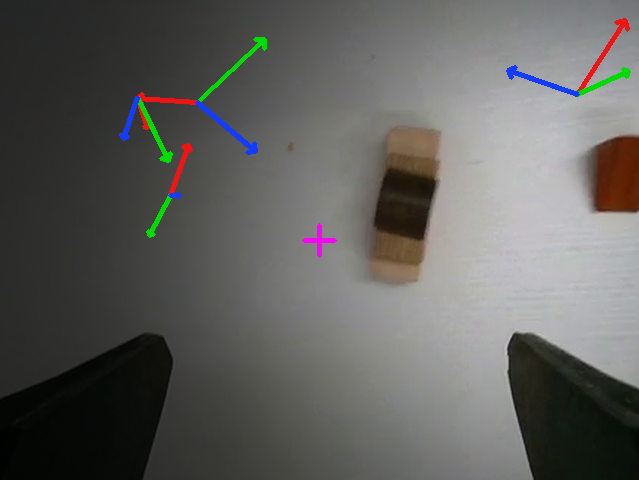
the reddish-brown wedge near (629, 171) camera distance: 33.8 cm
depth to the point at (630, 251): 36.1 cm
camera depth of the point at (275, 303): 40.1 cm
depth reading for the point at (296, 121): 39.7 cm
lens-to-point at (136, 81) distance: 41.5 cm
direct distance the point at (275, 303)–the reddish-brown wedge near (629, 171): 24.3 cm
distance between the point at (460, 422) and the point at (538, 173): 17.6 cm
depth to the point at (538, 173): 37.0 cm
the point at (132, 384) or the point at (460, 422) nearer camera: the point at (132, 384)
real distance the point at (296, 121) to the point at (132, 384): 29.2 cm
